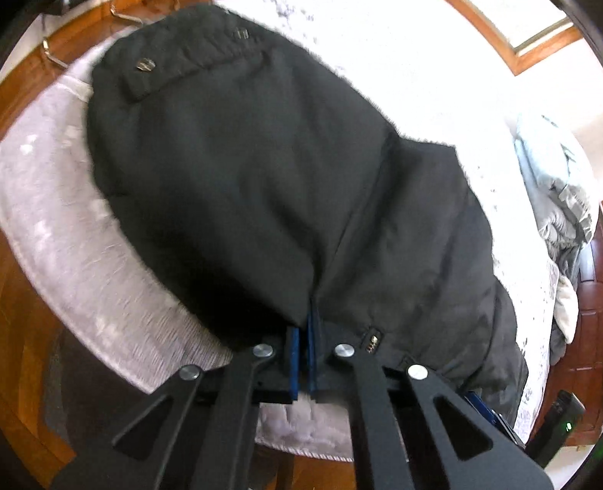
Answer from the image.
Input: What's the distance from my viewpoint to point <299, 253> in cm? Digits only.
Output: 13.6
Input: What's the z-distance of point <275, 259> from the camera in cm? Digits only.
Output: 12.8
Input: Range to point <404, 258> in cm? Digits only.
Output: 14.9
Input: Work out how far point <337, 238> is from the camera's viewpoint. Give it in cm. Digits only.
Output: 14.1
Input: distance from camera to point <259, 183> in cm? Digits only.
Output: 13.1
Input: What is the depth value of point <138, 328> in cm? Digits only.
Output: 11.5
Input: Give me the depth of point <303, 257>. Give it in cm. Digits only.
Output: 13.6
